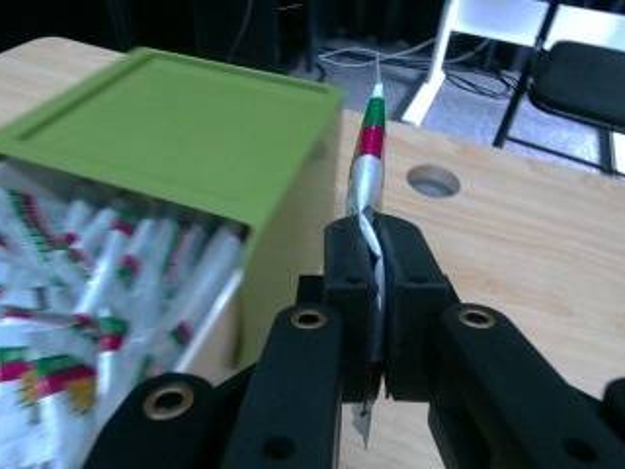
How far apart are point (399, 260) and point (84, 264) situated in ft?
0.511

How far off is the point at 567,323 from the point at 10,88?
59.6cm

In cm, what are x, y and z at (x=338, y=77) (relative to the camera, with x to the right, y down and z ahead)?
(11.8, -69.6, 187.2)

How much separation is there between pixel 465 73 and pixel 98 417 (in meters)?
2.087

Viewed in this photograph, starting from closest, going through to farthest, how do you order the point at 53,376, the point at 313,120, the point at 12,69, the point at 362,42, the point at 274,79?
the point at 53,376 → the point at 313,120 → the point at 274,79 → the point at 12,69 → the point at 362,42

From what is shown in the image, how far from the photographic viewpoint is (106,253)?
18.9 cm

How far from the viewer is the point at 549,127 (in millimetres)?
1626

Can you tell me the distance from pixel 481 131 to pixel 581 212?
4.394 feet

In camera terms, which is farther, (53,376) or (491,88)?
(491,88)

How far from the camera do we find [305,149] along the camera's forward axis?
198 millimetres

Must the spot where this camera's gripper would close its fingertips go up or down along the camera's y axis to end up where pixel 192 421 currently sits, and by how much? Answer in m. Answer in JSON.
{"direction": "down", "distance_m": 0.017}

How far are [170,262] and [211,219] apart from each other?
1.12 inches

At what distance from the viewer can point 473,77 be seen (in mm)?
1885

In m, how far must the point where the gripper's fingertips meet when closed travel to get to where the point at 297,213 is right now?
0.098

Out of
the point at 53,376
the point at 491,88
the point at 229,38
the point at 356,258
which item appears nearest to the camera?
the point at 356,258

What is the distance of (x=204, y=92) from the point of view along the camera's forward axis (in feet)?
0.787

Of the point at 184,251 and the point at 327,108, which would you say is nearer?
the point at 184,251

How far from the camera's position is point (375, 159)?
0.455 feet

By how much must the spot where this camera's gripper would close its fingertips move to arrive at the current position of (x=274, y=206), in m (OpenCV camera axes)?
(-0.027, -0.018, 0.058)

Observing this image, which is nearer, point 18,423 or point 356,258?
point 356,258

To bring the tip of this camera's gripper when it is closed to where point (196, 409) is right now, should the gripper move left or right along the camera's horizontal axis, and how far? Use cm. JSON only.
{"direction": "left", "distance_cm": 2.8}

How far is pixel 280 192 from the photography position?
0.175 metres

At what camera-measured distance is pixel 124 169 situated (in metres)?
0.184

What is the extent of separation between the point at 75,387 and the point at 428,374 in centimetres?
13.8

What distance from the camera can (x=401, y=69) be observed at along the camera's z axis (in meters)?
1.953

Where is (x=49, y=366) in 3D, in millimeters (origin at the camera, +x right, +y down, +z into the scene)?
(-95, 48, 155)

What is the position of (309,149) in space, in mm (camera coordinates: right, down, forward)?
(-1, -40, 199)
